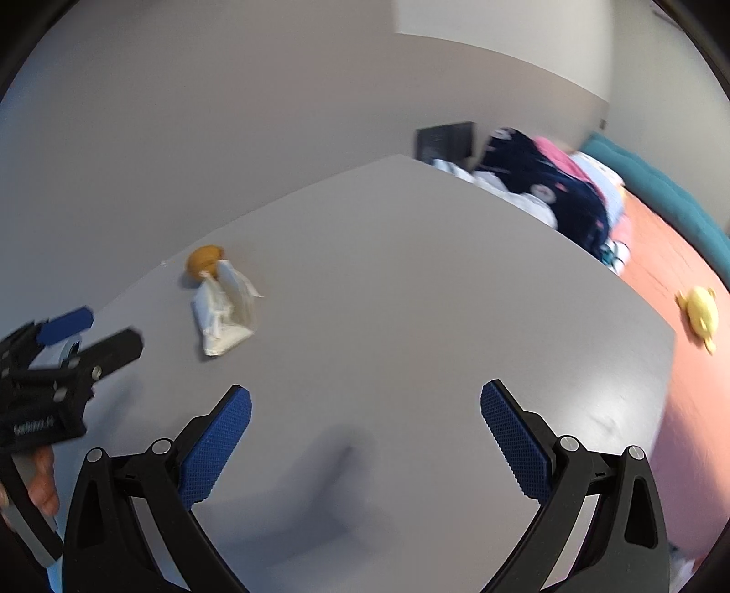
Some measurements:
Input: Which is nearer to us in this shot, the spot at x=507, y=346 or the spot at x=504, y=90? Reply in plain English.
Output: The spot at x=507, y=346 is closer to the camera.
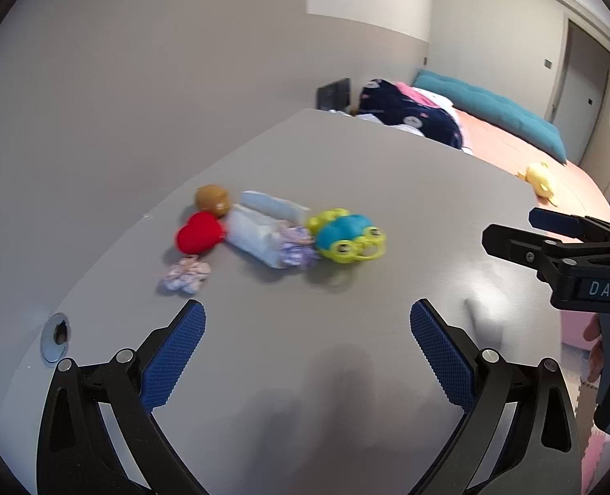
Input: Which is nearer to us in this shot, the spot at x=326, y=174 or the spot at x=208, y=195? Reply in plain English.
Output: The spot at x=208, y=195 is closer to the camera.
